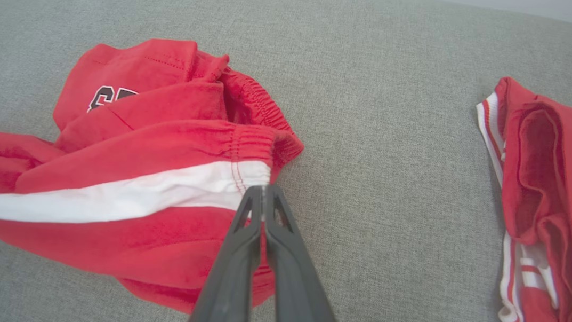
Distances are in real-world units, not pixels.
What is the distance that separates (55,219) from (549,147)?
292 mm

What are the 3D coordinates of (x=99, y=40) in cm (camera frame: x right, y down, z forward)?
(-18.2, -11.8, 25.1)

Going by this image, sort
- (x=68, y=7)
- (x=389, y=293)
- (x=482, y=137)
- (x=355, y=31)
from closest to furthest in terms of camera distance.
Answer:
(x=389, y=293) < (x=482, y=137) < (x=355, y=31) < (x=68, y=7)

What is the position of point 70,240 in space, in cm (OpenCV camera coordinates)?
(-12.1, 4.4, 13.4)

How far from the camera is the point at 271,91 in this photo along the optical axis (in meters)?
0.220

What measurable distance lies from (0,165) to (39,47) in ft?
0.541

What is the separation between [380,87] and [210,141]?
15.6 cm

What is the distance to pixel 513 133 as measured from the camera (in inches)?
7.03

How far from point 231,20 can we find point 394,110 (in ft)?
0.586

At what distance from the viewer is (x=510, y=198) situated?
0.170 meters

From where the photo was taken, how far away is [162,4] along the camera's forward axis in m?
0.281

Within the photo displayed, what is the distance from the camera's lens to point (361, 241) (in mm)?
168

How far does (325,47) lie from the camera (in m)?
0.245

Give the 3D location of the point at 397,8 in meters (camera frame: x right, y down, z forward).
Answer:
(0.113, -0.155, 0.282)

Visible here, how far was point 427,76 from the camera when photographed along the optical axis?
23.1 centimetres

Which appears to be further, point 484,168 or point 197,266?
point 484,168

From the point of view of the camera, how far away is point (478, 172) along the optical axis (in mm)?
189

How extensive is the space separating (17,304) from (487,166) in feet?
1.133

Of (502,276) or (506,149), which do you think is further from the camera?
(506,149)

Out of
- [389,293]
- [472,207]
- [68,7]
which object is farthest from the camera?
[68,7]

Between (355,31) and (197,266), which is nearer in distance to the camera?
(197,266)

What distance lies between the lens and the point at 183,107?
154 millimetres

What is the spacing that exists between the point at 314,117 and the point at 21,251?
238 millimetres
